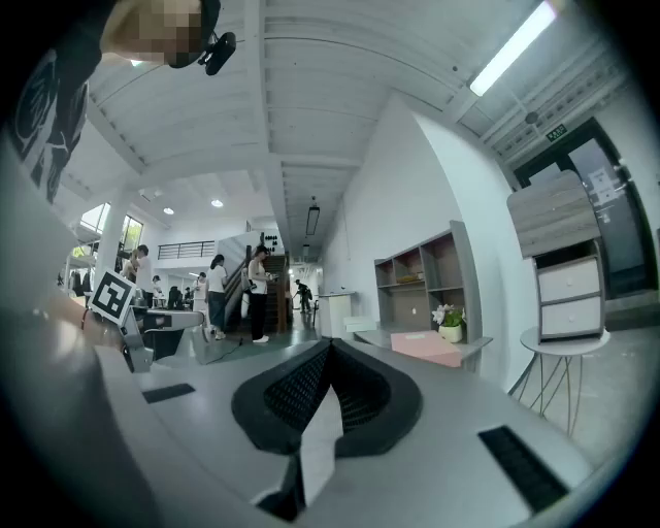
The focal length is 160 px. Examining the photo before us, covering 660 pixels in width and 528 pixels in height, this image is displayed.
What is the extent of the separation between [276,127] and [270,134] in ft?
0.41

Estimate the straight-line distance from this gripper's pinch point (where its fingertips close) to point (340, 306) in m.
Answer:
1.91

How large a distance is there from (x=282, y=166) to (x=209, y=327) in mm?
3232

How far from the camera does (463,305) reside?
689 millimetres

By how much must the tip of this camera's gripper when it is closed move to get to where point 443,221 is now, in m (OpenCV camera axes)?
(0.707, -0.316, 0.712)

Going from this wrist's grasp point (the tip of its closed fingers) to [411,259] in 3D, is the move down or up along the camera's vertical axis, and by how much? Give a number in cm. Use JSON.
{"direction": "up", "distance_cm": 8.8}

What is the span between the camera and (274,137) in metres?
1.53

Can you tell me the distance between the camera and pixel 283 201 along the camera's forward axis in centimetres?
266.6

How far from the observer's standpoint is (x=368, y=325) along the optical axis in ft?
3.73

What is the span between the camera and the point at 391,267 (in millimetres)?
1415

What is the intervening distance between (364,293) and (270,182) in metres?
2.14

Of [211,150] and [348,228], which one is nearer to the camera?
[211,150]

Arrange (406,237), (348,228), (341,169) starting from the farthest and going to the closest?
1. (348,228)
2. (341,169)
3. (406,237)

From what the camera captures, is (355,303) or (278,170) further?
(355,303)

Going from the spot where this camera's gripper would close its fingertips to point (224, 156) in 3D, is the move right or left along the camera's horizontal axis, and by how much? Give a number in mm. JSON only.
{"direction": "left", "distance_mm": 1352}

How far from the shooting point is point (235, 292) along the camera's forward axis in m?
3.73

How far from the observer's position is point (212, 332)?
2.54 meters

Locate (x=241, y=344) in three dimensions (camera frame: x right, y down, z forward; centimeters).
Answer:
(-142.9, 131.1, 214.9)

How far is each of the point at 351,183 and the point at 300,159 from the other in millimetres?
933

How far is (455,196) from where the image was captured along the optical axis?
71.7cm

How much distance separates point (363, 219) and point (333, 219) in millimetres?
1718

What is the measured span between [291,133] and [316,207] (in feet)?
4.29

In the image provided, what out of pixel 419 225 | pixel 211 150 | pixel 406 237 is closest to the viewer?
pixel 419 225

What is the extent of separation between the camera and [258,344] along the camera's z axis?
7.222 ft

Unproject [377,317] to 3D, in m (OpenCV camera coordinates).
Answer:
(0.548, 0.615, 1.701)

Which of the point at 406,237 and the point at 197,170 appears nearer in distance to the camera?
the point at 406,237

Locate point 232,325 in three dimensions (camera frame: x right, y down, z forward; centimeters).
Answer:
(-219.9, 138.5, 303.2)
